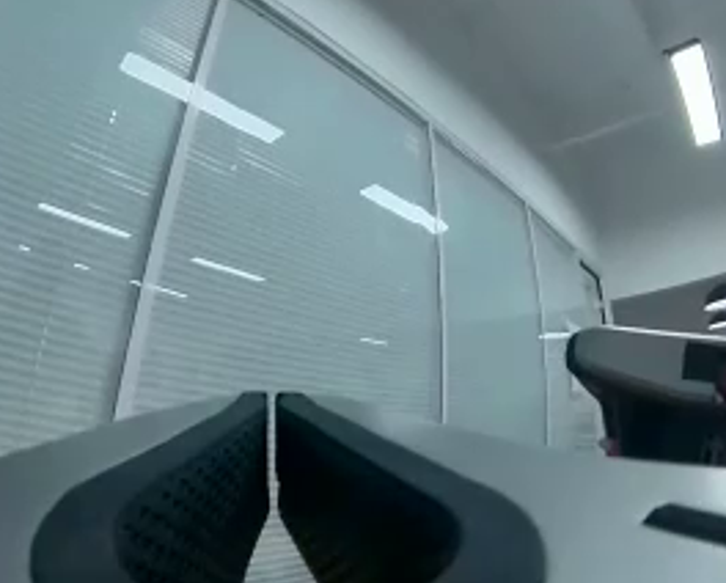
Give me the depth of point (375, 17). 1.70 m
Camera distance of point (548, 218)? 2.99 m
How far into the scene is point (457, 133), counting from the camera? 2.08 m
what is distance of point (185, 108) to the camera 0.90 m
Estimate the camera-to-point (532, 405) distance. 2.19 m
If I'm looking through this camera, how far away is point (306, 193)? 1.19 m
